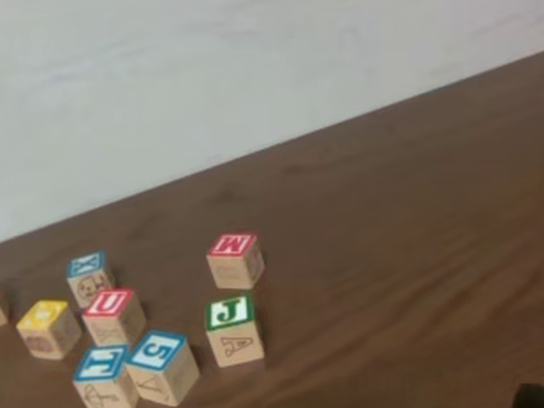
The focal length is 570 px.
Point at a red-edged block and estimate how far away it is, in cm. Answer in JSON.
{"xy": [115, 313], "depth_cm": 39.2}
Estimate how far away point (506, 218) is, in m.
0.405
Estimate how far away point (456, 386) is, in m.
0.297
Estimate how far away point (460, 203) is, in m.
0.438
